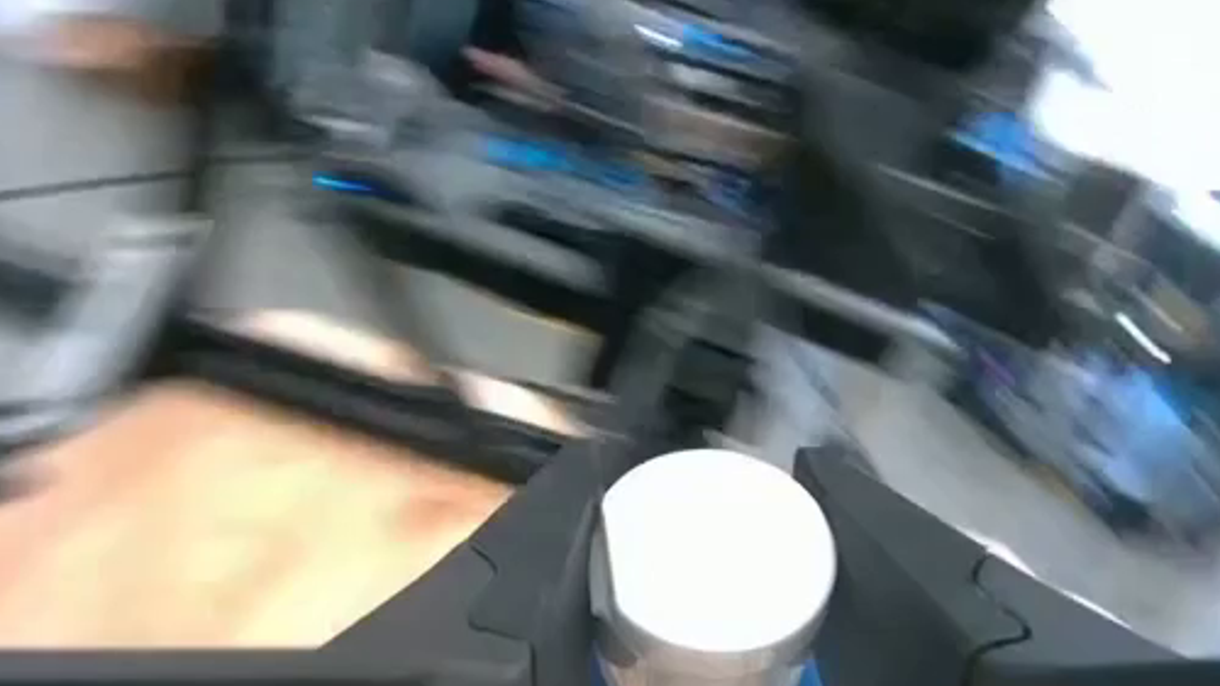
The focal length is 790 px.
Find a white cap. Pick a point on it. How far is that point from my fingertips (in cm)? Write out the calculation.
Where the fingertips would meet: at (714, 534), depth: about 10.9 cm
White cap: at (718, 528), depth: about 8.7 cm
Forward = object depth - fingertip depth = 8.7 - 10.9 = -2.2 cm
Right of the fingertips: about -0.2 cm
Down from the fingertips: about -0.4 cm
Straight-line distance = sqrt(forward^2 + right^2 + down^2) = sqrt((-2.2)^2 + (-0.2)^2 + (-0.4)^2) = 2.2 cm
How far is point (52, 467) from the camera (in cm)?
41.1
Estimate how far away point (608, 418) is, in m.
0.68
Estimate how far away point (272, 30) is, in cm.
46.7
